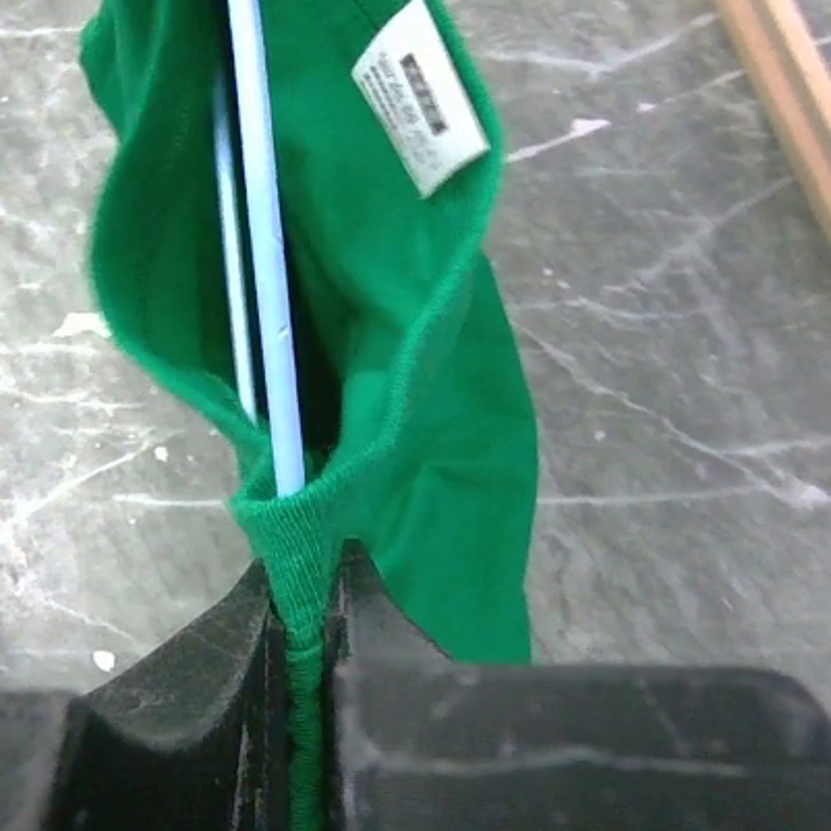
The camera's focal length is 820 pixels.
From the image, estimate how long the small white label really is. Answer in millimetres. Looks like 30 mm.
